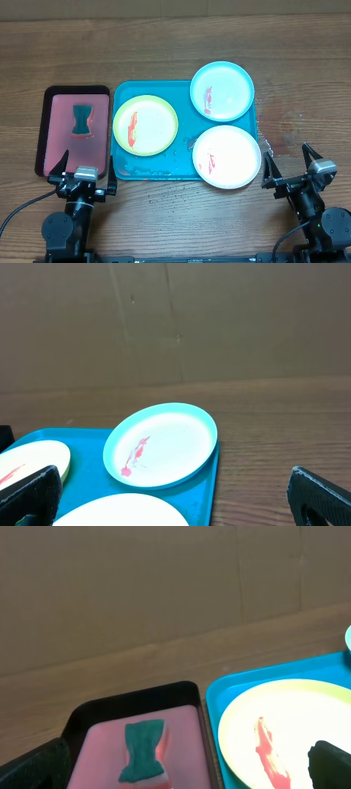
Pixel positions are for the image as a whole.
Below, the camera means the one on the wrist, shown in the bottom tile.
In the left-right direction, how far is the yellow-green plate at pixel 326,716 from the fingers in millimeters? Right: 170 mm.
how far ahead along the gripper direction is the yellow-green plate at pixel 326,716
In millimeters, please. 175 mm.
